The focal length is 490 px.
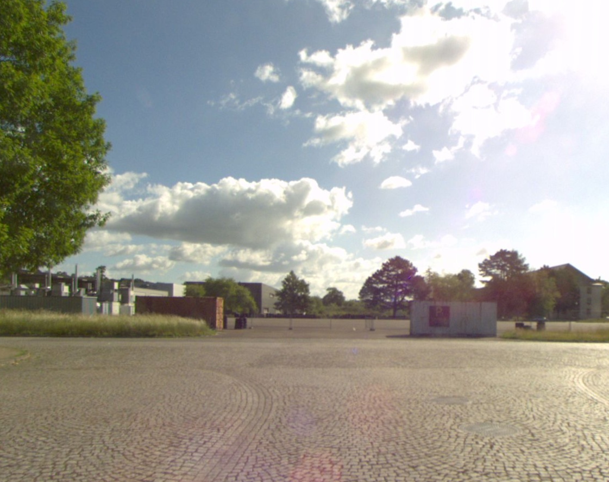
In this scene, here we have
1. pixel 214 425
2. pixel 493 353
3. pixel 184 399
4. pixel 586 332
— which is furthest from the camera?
pixel 586 332

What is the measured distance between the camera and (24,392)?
33.0 ft

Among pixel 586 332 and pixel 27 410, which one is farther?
pixel 586 332

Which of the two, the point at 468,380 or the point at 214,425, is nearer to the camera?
the point at 214,425

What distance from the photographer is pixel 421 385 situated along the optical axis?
10.3 meters

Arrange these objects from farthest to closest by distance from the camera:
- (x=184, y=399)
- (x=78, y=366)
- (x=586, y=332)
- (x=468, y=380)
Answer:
(x=586, y=332) → (x=78, y=366) → (x=468, y=380) → (x=184, y=399)

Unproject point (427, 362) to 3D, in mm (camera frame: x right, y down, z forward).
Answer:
(4019, 3895, 15118)

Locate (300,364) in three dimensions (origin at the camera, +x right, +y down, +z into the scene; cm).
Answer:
(-5, 380, 1500)

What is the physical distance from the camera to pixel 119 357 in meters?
17.7

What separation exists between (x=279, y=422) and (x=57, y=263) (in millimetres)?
15031

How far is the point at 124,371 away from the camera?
13500 millimetres

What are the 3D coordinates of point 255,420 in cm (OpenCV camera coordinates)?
(-72, 278, 753)

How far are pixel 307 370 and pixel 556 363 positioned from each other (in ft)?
26.2

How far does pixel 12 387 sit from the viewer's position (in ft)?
35.2

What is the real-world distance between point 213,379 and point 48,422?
4.66m

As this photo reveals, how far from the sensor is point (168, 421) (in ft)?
24.5

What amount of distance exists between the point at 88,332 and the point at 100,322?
40.9 inches

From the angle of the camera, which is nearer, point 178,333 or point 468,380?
point 468,380

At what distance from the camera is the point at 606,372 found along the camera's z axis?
12.1 m

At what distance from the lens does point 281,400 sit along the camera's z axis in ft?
30.3

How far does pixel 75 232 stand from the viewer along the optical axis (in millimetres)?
18550

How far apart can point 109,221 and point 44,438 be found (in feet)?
45.0

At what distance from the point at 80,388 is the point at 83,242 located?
12.0 m
